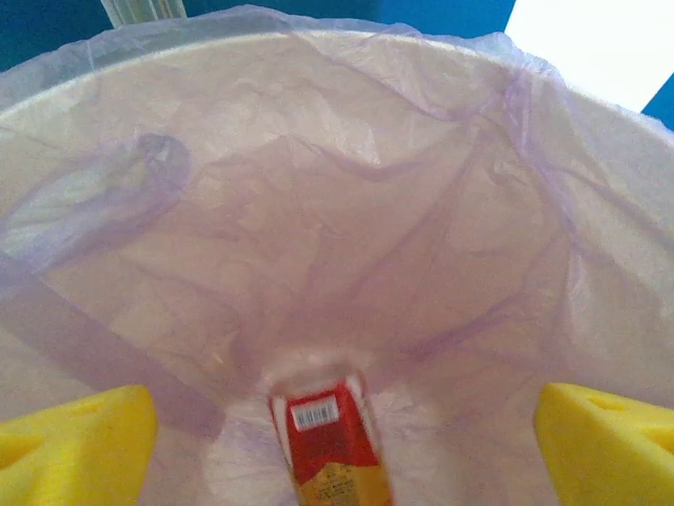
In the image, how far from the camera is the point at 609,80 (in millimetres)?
306

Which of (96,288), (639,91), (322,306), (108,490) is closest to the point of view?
(108,490)

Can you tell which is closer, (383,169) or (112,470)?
(112,470)

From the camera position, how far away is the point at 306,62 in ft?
0.475

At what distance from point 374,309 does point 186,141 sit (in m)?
0.151

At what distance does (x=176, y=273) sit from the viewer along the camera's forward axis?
0.206m

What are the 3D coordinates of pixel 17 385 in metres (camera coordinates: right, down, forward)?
(-0.122, 0.050, 0.156)

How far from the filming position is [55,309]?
0.520ft

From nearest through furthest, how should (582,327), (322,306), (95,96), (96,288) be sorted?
(95,96)
(582,327)
(96,288)
(322,306)

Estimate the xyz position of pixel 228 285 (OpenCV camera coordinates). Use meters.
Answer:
(-0.061, 0.018, 0.232)

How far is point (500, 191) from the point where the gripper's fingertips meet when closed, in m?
0.105

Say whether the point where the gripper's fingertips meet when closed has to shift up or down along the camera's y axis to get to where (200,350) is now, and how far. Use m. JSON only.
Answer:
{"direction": "down", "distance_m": 0.024}

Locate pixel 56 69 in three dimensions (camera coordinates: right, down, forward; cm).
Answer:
(-8.2, -5.3, 12.0)

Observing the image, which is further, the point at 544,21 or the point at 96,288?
the point at 544,21

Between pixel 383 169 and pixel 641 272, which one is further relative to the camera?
pixel 383 169

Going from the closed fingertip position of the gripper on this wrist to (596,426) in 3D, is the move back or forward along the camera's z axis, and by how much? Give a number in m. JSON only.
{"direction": "back", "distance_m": 0.021}

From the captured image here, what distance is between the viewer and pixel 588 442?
0.246ft

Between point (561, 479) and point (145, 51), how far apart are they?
0.159m

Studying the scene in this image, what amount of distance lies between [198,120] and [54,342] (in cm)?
10.6

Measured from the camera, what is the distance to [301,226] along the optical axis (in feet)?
0.704

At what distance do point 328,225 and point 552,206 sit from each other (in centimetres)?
10.6

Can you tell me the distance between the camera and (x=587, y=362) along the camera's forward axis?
0.499 feet

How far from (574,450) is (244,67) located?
0.473 ft

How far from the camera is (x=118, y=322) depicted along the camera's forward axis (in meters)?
0.191

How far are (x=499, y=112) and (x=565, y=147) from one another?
24 mm

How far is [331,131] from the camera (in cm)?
16.8

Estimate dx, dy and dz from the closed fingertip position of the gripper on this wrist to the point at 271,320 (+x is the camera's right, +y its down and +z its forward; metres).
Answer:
(-0.044, 0.009, 0.173)
